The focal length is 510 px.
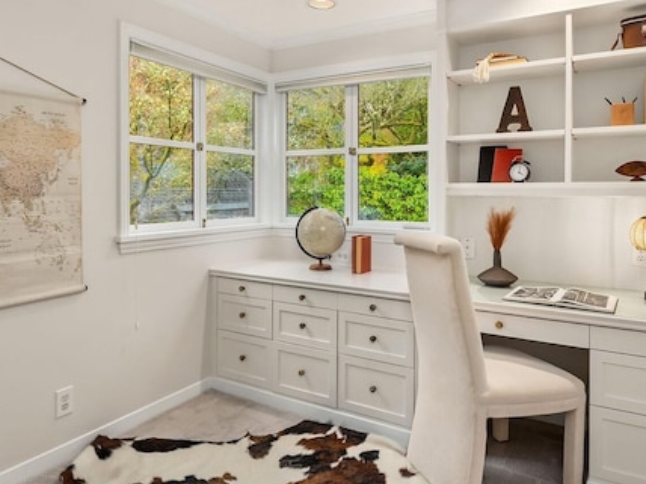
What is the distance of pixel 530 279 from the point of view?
2812 mm

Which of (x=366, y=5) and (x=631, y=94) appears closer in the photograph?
(x=631, y=94)

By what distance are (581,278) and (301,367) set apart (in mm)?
1595

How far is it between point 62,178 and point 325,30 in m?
1.94

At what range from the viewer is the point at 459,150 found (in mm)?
2945

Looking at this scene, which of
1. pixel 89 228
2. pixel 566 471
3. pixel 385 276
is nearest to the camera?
pixel 566 471

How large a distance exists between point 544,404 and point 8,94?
8.28 feet

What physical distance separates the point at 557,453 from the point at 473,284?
0.92 meters

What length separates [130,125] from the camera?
2.83 meters

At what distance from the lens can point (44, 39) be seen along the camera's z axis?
2.31 m

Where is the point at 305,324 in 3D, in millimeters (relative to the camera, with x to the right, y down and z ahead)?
(-96, 466, 2901)

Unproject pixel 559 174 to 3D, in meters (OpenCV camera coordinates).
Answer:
(1.25, -0.36, 2.70)

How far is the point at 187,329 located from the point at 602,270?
2357 mm

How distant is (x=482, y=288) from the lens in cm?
263

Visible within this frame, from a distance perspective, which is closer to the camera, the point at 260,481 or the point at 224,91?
the point at 260,481

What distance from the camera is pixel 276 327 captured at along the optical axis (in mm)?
3017

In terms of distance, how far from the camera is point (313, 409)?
2900mm

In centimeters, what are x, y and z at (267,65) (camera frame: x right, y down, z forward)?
(-40, -129, 376)

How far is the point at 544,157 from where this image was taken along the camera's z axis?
8.97 ft

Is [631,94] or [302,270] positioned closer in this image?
[631,94]

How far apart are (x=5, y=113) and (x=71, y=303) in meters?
0.90

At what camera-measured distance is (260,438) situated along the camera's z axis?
8.59 feet

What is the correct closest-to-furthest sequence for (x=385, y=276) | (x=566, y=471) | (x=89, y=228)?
(x=566, y=471), (x=89, y=228), (x=385, y=276)
